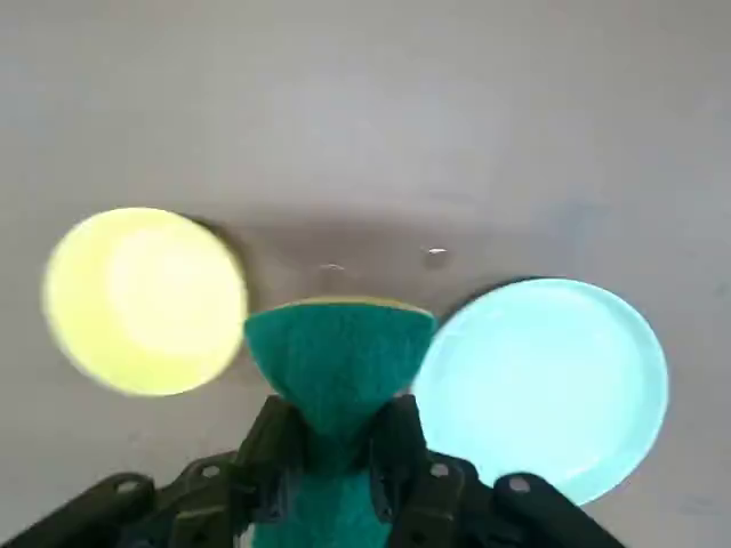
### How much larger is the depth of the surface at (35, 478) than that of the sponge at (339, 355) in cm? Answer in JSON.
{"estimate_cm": 21.4}

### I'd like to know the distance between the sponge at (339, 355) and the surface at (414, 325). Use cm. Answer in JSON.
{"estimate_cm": 2.4}

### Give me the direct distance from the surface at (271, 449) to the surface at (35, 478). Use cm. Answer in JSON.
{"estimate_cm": 35.0}

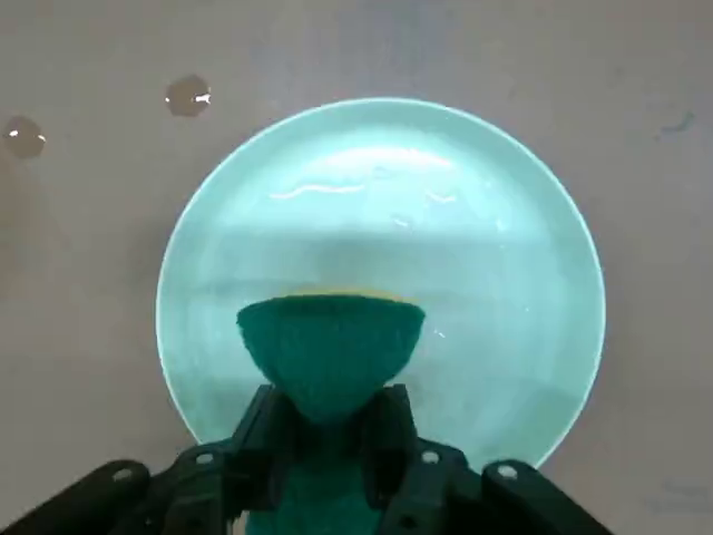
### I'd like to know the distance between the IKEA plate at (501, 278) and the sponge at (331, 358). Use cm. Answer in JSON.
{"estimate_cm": 9.5}

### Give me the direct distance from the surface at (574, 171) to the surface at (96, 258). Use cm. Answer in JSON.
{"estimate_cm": 21.2}

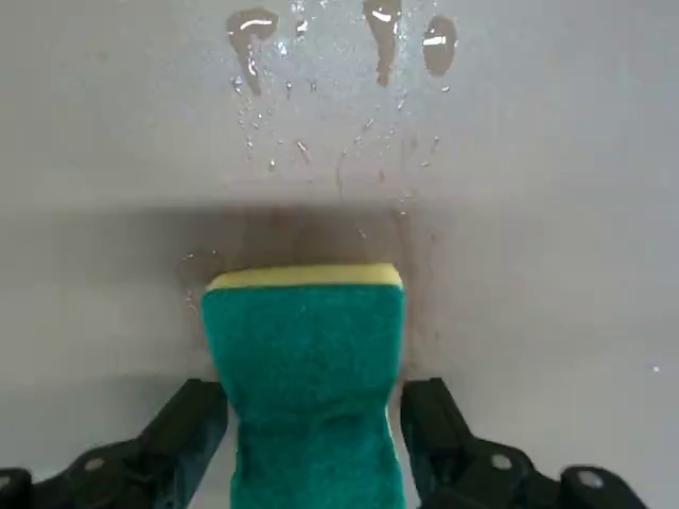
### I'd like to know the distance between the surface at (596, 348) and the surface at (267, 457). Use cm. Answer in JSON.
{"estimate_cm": 14.5}

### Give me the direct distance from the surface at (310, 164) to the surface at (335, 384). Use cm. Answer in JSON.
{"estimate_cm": 7.8}

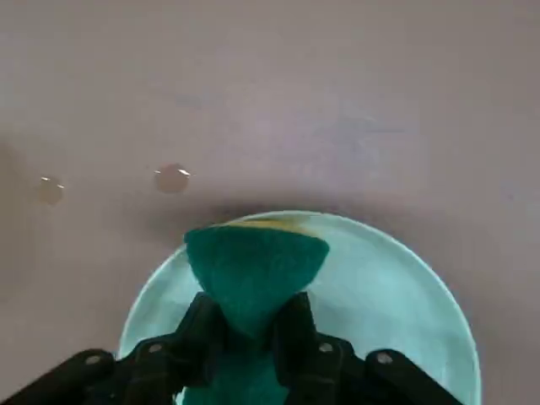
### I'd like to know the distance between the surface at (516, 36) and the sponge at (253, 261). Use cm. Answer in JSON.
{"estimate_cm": 17.1}

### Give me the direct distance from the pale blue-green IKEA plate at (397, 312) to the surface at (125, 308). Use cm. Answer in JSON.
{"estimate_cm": 15.3}

